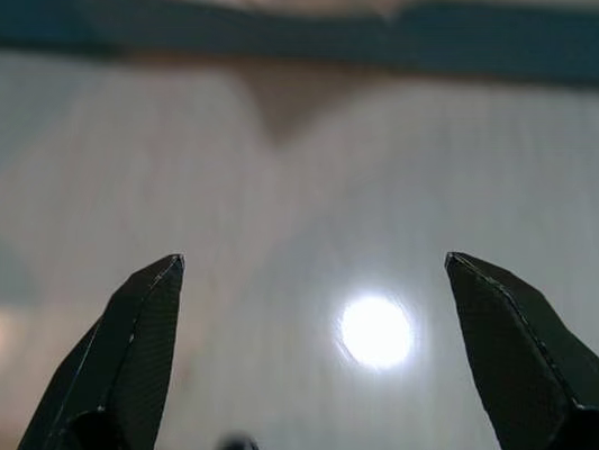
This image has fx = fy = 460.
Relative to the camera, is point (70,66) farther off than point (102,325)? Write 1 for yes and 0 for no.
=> 1
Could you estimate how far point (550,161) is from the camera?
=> 80.5 centimetres
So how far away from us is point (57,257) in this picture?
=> 75.4 centimetres
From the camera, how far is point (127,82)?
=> 83.0 centimetres
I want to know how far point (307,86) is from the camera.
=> 82.9 centimetres
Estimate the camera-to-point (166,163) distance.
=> 78.4 centimetres
